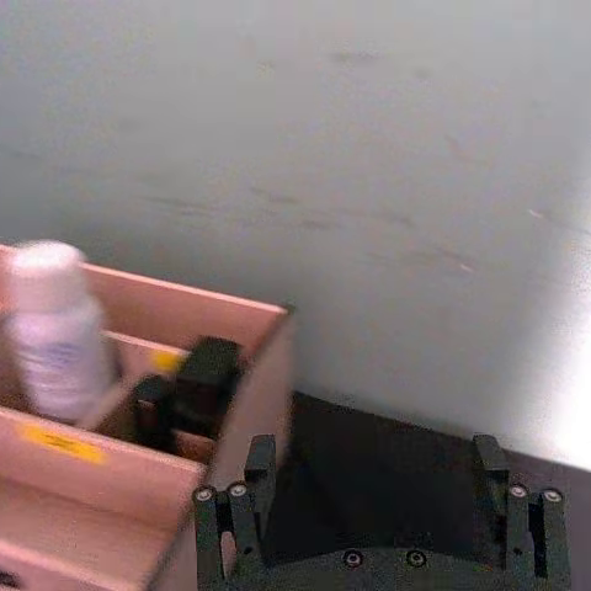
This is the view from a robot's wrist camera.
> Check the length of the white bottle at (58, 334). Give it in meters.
0.104 meters
